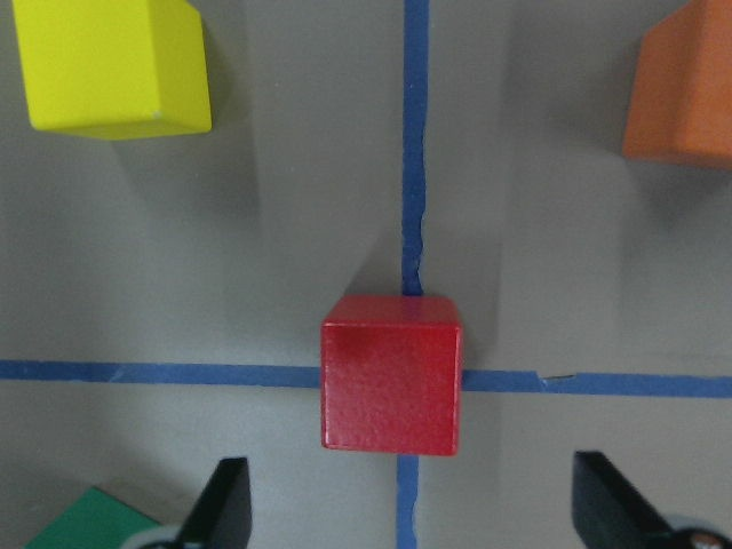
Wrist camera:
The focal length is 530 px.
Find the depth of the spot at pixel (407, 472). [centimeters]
around 24.4 centimetres
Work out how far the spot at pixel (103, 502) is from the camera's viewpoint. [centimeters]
around 25.6 centimetres
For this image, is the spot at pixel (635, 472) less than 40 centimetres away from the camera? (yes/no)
yes
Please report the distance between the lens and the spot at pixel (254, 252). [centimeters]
around 23.4 centimetres
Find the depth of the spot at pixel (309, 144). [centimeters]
around 22.4 centimetres
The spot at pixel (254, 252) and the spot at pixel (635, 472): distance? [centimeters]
around 19.4 centimetres
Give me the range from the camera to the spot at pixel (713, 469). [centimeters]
around 23.0 centimetres
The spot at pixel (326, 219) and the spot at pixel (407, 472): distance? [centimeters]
around 12.2 centimetres
